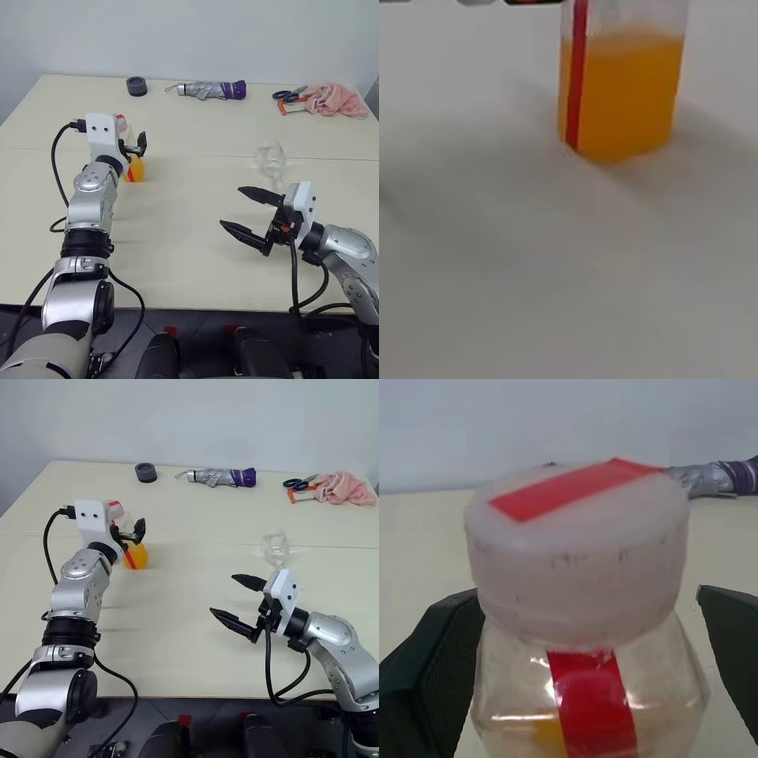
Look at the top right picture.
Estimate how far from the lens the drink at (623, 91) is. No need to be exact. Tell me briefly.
About 37 centimetres from the camera.

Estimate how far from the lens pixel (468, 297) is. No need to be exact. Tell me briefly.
About 29 centimetres from the camera.

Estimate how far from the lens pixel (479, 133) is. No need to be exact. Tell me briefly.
About 40 centimetres from the camera.

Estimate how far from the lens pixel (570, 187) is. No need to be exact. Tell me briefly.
About 36 centimetres from the camera.

